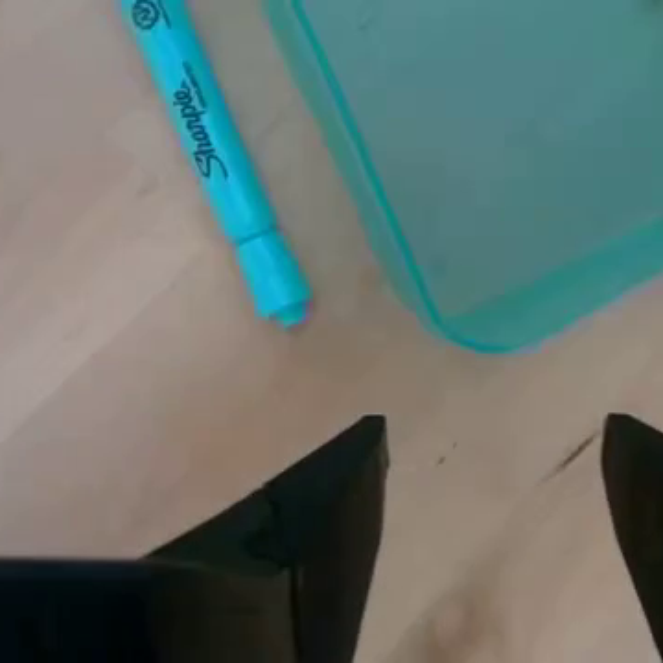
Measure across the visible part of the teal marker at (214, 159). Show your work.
True size ~ 1.7 cm
Edges: (194, 169), (244, 146)
Apparent size = sqrt((244 - 194)**2 + (169 - 146)**2) = 55 px
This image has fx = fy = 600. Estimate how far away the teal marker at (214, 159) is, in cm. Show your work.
Depth = focal length * true size / apparent size = 600 * 1.7 / 55 = 18.5 cm
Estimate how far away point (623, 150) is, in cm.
23.1
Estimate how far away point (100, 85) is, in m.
0.185
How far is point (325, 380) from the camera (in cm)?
20.2
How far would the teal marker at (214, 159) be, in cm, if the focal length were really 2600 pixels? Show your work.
Depth = focal length * true size / apparent size = 2600 * 1.7 / 55 = 80.4 cm
